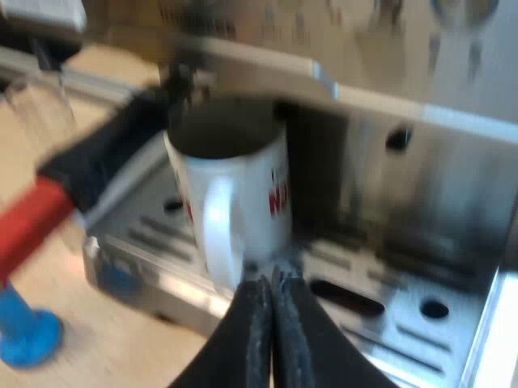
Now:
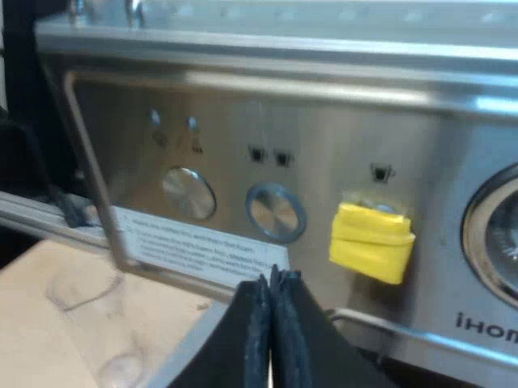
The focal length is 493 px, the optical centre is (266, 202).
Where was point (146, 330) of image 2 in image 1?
hidden
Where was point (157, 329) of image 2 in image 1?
hidden
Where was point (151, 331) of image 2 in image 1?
hidden
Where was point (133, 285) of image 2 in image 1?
hidden
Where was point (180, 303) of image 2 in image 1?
hidden
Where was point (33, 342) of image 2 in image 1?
[20, 172]
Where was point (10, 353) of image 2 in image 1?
[1, 179]
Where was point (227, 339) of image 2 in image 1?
on the gripper
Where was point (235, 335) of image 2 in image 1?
on the gripper
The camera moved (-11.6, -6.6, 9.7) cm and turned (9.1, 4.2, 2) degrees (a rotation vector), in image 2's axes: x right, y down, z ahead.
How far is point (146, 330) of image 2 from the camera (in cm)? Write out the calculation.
Match in image 1: hidden, so can't triangulate
Depth ≈ 48.0 cm
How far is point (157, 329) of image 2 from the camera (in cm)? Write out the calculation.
Match in image 1: hidden, so can't triangulate
Depth ≈ 48.0 cm
